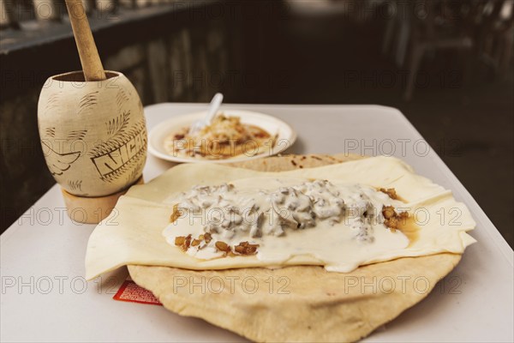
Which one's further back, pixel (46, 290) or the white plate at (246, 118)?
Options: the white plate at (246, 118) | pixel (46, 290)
the white plate at (246, 118)
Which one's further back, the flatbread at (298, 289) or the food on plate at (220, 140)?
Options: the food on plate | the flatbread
the food on plate
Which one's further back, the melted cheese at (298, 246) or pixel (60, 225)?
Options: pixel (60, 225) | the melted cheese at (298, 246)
pixel (60, 225)
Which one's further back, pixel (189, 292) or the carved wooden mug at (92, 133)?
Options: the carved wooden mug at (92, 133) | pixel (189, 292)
the carved wooden mug at (92, 133)
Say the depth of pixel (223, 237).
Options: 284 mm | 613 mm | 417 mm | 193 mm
417 mm
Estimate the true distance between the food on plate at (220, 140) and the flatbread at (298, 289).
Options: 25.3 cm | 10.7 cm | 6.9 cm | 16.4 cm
25.3 cm
